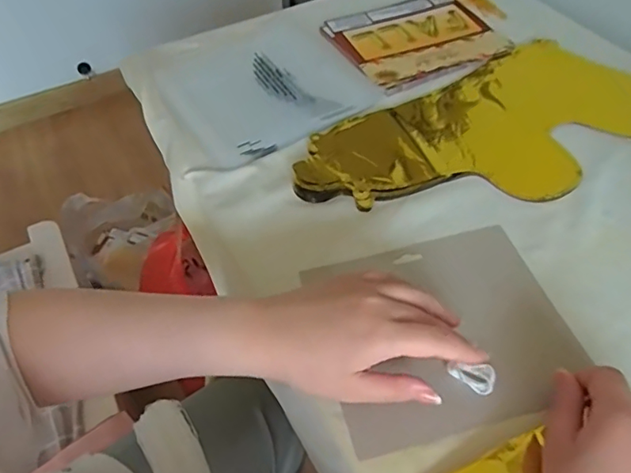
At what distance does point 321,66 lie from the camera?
0.648 metres

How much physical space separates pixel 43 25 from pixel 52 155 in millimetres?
439

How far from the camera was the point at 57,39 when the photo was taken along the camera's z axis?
1.722 m

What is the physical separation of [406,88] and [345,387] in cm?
39.1

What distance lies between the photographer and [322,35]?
691mm

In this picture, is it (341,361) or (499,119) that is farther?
(499,119)

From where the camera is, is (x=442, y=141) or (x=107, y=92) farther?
(x=107, y=92)

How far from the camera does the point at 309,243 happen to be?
1.577 ft

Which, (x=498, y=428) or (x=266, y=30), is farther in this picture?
(x=266, y=30)

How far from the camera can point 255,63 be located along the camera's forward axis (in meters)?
0.652

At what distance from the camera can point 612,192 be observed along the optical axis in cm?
50.3

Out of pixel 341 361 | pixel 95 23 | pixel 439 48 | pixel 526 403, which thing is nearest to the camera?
pixel 341 361

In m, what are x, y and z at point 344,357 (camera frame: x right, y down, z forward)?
(0.019, 0.079, 0.346)

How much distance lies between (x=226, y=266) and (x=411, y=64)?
13.74 inches

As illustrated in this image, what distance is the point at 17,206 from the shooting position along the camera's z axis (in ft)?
6.182

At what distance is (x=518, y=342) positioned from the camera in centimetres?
42.2

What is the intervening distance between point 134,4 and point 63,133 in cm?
51.5

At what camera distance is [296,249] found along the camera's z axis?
0.478 meters

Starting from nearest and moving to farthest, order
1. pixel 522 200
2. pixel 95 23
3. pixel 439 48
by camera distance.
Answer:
pixel 522 200, pixel 439 48, pixel 95 23

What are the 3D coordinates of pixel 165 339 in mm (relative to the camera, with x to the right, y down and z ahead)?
(-105, 72, 367)

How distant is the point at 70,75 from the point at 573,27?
1.672m

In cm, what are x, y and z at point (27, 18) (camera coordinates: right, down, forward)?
(-89.4, -67.7, 160.4)

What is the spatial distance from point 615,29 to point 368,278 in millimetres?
1079
